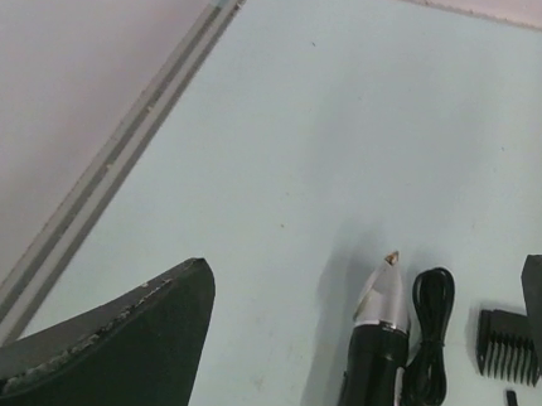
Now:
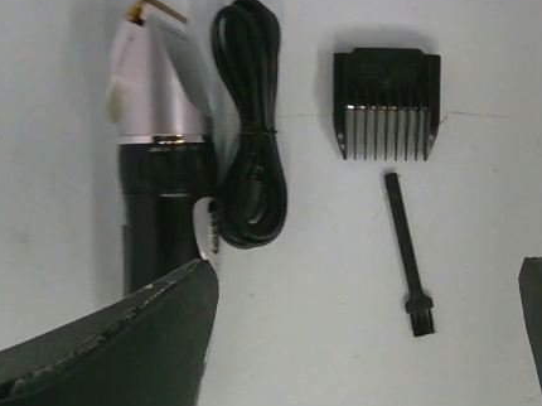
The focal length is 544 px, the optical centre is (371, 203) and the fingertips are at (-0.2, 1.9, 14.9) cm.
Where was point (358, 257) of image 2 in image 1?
out of view
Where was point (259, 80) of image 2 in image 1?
[442, 312]
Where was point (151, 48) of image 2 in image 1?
[393, 277]
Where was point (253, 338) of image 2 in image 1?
out of view
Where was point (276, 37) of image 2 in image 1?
[453, 291]
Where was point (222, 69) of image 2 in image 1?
[417, 307]
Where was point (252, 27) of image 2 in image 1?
[442, 282]
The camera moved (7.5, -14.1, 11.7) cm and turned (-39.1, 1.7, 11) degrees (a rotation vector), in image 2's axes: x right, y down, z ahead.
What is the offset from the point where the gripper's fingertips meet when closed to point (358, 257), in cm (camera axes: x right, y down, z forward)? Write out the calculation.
Same point in image 1: out of view, so can't triangulate
Estimated depth: about 26.1 cm
Right of the camera = (x - centre x) * depth / focal length = (358 - 371) * 26.1 / 544 = -0.6 cm
Down from the camera = (y - centre y) * depth / focal length = (257 - 203) * 26.1 / 544 = 2.6 cm
Offset = (right, down, depth) - fingertips = (-0.6, 2.6, 26.1) - (-0.2, 1.9, 14.9) = (-0.4, 0.7, 11.2) cm
If I closed now, would that point be between the fingertips? no
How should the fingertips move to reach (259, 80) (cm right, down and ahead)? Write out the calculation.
Same point in image 1: (442, 312)
Lens distortion: small
Corrected for the turn = (442, 312) rotated by (39.1, -1.7, -11) degrees = (414, -98)
Disparity in y = -98 - 80 = -178 px
Pixels from centre = -98 - 203 = -301 px
Depth = (focal length * move down - pixels from centre * move ahead) / disparity = (544 * (-14.1) - (-301) * 11.7) / (-178) = (-7670.4 - (-3521.7)) / (-178) = -4148.7 / (-178) = 23.3 cm
Right of the camera = (x - centre x) * depth / focal length = (259 - 371) * 23.3 / 544 = -4.8 cm
Down from the camera = (y - centre y) * depth / focal length = (80 - 203) * 23.3 / 544 = -5.3 cm
Offset = (right, down, depth) - fingertips = (-4.8, -5.3, 23.3) - (-0.2, 1.9, 14.9) = (-4.6, -7.2, 8.4) cm
If I closed now, would that point be between the fingertips? no
